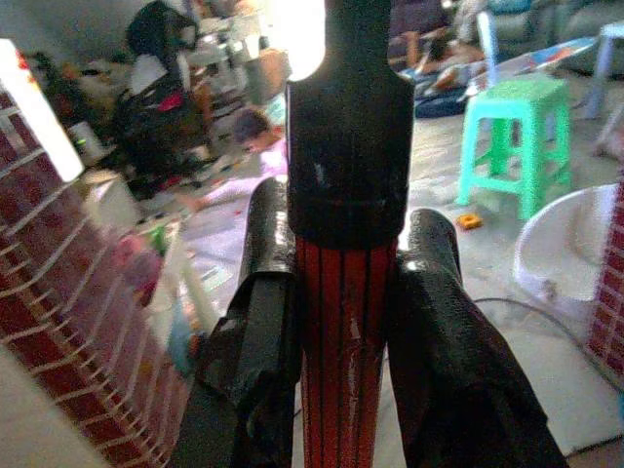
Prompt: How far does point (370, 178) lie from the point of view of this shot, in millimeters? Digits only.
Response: 64

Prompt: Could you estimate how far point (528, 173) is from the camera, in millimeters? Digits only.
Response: 1323

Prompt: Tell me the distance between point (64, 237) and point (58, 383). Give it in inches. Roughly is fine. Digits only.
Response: 7

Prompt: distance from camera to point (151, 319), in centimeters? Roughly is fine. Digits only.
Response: 77

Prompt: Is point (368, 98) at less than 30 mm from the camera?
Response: Nope

